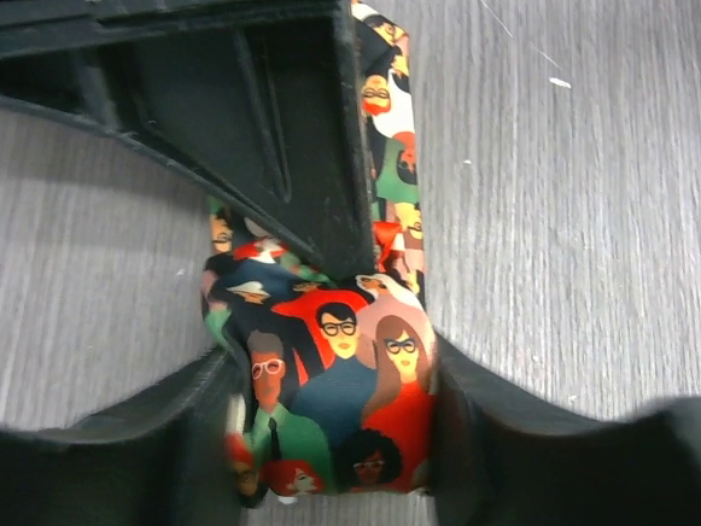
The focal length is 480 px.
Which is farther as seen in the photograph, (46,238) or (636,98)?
(636,98)

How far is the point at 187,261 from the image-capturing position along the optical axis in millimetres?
160

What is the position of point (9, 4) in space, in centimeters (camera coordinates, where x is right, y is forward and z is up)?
(-6.7, 9.4, 5.1)

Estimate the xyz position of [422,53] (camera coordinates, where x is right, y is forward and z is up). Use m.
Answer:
(0.029, 0.188, 0.083)

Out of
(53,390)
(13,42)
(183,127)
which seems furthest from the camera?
(53,390)

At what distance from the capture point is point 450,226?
17.3 centimetres

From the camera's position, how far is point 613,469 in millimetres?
42

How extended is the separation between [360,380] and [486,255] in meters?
0.087

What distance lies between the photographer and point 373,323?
11.3cm

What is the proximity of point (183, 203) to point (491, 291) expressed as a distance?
113 mm

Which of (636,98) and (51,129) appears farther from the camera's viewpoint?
(636,98)

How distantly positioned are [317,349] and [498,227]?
9.7cm

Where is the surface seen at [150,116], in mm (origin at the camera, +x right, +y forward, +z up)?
(-50, 119, 37)

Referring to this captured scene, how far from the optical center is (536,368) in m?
0.164

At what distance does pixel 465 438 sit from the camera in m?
0.079

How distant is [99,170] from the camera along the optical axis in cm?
16.5

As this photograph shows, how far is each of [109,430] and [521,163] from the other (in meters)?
0.165

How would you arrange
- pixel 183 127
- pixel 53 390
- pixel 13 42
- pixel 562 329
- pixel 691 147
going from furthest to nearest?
pixel 691 147
pixel 562 329
pixel 53 390
pixel 183 127
pixel 13 42

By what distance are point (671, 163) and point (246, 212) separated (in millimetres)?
169

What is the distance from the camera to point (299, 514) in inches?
5.73

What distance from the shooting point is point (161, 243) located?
0.161 meters

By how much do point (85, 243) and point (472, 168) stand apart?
140 millimetres

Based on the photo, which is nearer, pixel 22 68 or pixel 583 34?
pixel 22 68
